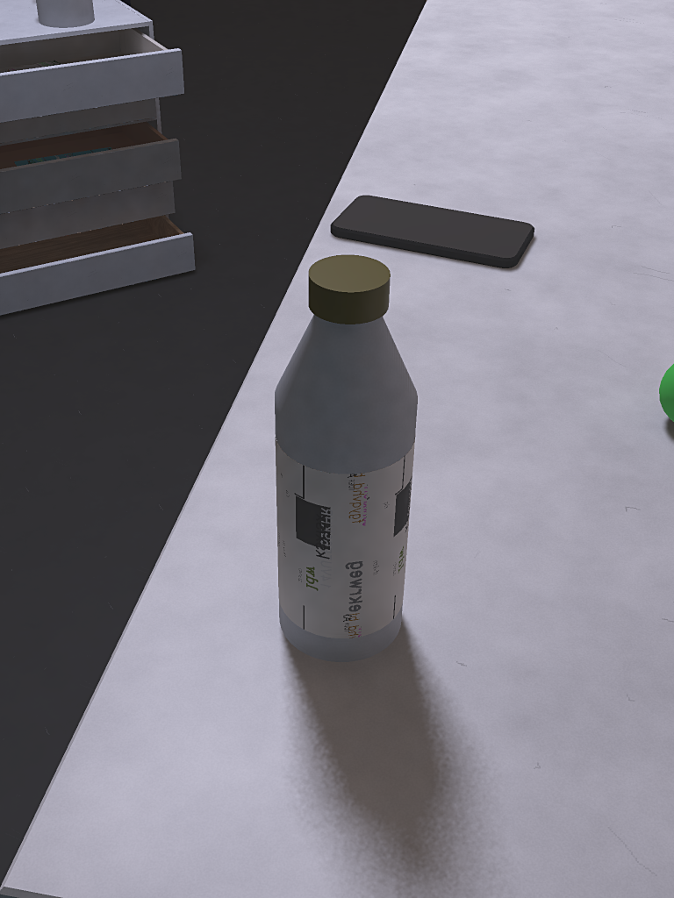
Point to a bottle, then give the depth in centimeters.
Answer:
(344, 468), 40.6 centimeters

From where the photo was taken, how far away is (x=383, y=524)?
42.9 cm

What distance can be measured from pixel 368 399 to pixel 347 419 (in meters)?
0.011

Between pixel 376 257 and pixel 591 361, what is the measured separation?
0.196 meters

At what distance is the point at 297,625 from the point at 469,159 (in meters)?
0.611

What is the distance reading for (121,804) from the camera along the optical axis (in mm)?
409

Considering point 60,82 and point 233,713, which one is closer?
point 233,713

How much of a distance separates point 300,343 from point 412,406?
0.163 ft

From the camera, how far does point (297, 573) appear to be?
17.64 inches

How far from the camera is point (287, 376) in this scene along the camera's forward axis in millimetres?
410

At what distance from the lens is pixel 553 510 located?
55.7 cm

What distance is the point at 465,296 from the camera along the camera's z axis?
29.38 inches

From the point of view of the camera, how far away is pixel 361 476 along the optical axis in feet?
1.343

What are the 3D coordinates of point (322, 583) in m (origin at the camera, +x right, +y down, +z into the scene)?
(-0.006, 0.056, 0.443)

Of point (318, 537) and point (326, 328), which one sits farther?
point (318, 537)

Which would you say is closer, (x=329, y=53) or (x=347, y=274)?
(x=347, y=274)

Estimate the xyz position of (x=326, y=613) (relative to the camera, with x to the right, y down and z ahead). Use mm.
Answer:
(-5, 70, 453)

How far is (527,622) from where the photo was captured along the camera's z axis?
1.613 ft
